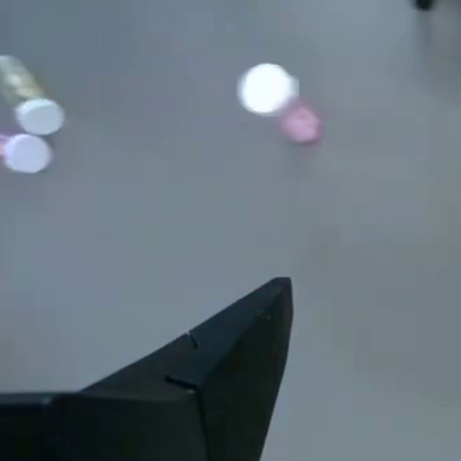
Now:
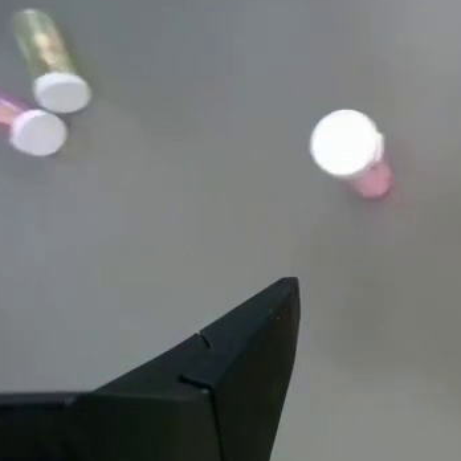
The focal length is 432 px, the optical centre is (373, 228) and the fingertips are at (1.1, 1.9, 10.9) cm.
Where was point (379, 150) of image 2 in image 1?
[295, 88]
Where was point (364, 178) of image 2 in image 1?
[291, 119]
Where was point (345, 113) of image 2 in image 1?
[262, 67]
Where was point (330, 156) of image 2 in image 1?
[256, 100]
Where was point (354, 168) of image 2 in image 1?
[276, 105]
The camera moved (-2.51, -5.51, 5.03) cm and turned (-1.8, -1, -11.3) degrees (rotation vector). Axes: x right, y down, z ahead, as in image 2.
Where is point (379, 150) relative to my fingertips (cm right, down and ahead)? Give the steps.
In image 1: (295, 88)
Lens distortion: small
Without the rotation = (295, 88) rotated by (1.8, 1, 11.3) degrees = (332, 61)
Shift in y = 61 - 150 = -89 px
Pixels from centre = 61 - 228 = -167 px
Depth = (focal length * move down - pixels from centre * move ahead) / shift = (432 * (-5.51) - (-167) * 5.03) / (-89) = (-2380.32 - (-840.01)) / (-89) = -1540.31 / (-89) = 17.3 cm
Right of the camera = (x - centre x) * depth / focal length = (379 - 373) * 17.3 / 432 = 0.2 cm
Down from the camera = (y - centre y) * depth / focal length = (150 - 228) * 17.3 / 432 = -3.1 cm
From the fingertips = (right, down, depth) - fingertips = (0.2, -3.1, 17.3) - (1.1, 1.9, 10.9) = (-0.9, -5.0, 6.4) cm
Is that point where the fingertips would close? no
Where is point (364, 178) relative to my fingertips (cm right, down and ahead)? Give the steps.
In image 1: (291, 119)
Lens distortion: small
Without the rotation = (291, 119) rotated by (1.8, 1, 11.3) degrees = (322, 91)
Shift in y = 91 - 178 = -87 px
Pixels from centre = 91 - 228 = -137 px
Depth = (focal length * move down - pixels from centre * move ahead) / shift = (432 * (-5.51) - (-137) * 5.03) / (-87) = (-2380.32 - (-689.11)) / (-87) = -1691.21 / (-87) = 19.4 cm
Right of the camera = (x - centre x) * depth / focal length = (364 - 373) * 19.4 / 432 = -0.4 cm
Down from the camera = (y - centre y) * depth / focal length = (178 - 228) * 19.4 / 432 = -2.2 cm
From the fingertips = (right, down, depth) - fingertips = (-0.4, -2.2, 19.4) - (1.1, 1.9, 10.9) = (-1.5, -4.1, 8.5) cm
Is that point where the fingertips would close? no
